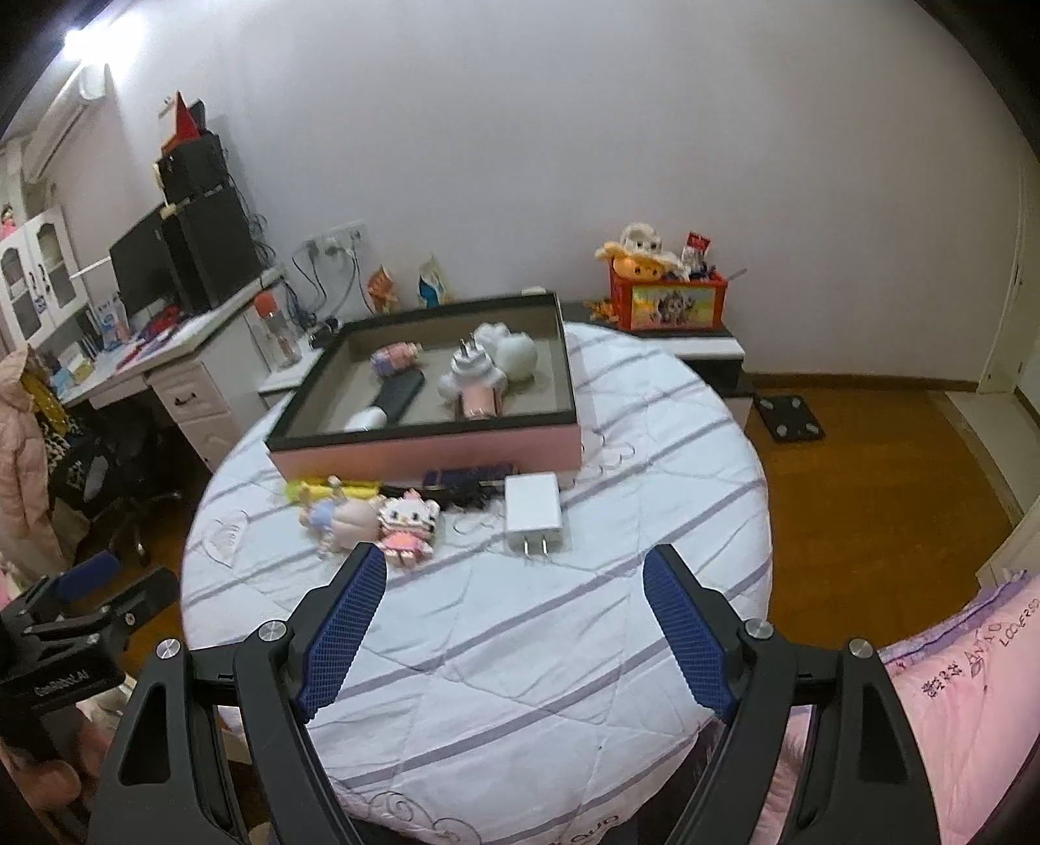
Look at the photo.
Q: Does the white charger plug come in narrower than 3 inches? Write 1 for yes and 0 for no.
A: 1
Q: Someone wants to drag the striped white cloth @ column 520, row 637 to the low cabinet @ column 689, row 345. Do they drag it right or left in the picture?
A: right
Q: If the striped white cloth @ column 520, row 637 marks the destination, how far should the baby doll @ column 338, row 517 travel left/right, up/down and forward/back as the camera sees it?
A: right 5.4 inches, down 2.5 inches, back 2.1 inches
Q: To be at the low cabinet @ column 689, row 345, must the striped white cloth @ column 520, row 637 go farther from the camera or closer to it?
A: farther
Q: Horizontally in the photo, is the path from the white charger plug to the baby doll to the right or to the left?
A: left
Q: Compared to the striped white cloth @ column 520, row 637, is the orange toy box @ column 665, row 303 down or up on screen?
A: up
